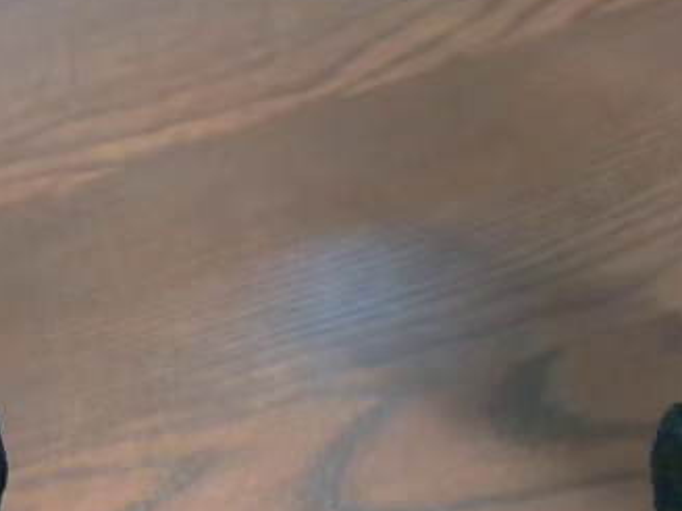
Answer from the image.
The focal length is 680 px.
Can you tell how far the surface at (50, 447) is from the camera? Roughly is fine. ~32 cm
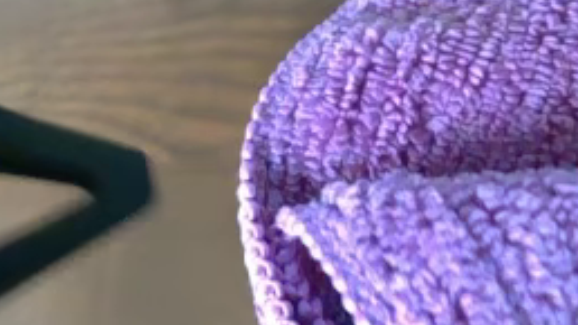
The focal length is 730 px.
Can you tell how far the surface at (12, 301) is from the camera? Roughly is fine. ~43 cm
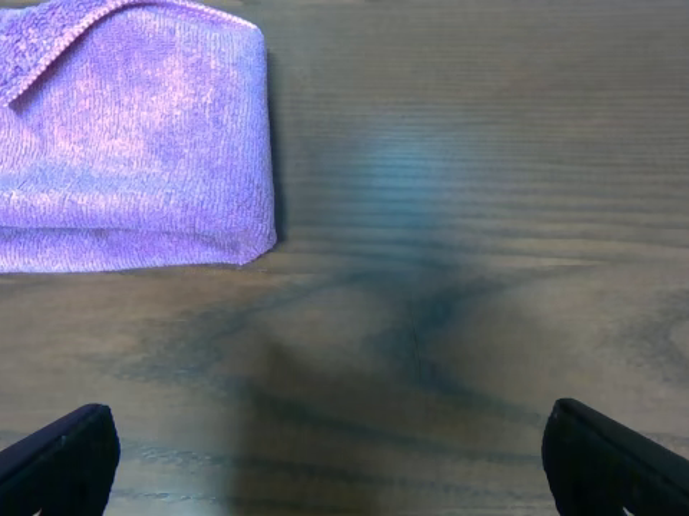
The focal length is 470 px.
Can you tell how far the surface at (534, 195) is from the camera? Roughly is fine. ~23 cm
